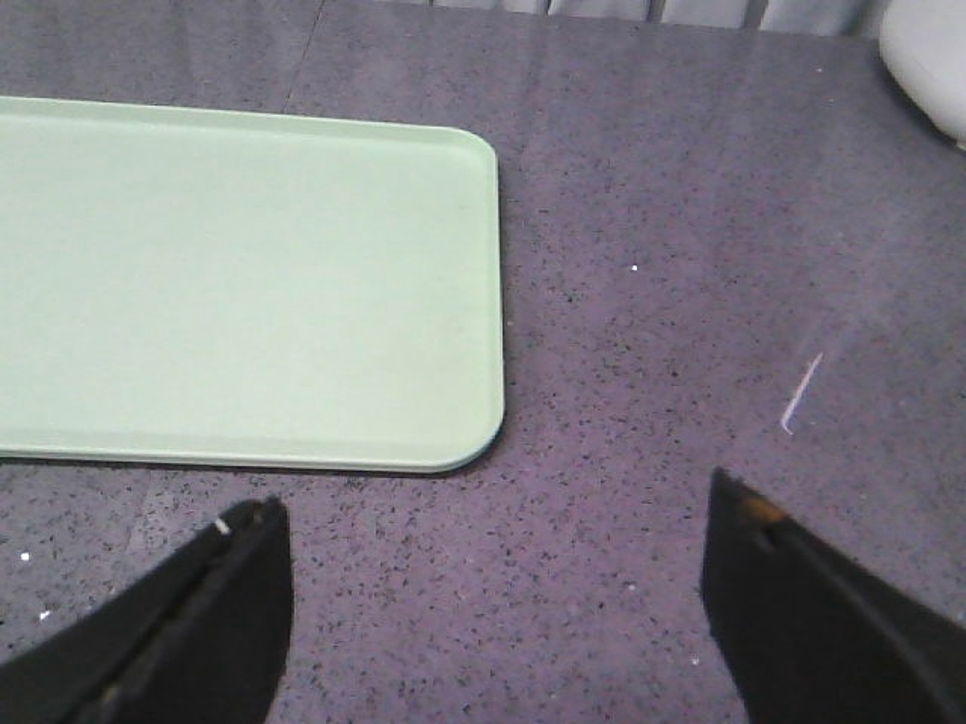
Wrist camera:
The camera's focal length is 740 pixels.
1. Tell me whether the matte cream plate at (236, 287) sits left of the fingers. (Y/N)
Y
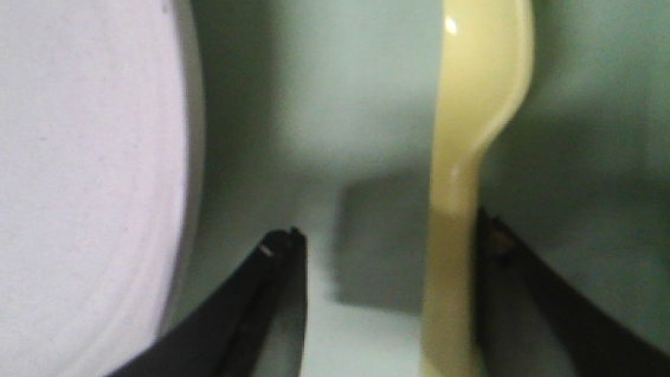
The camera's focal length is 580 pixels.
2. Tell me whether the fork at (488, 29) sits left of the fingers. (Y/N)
N
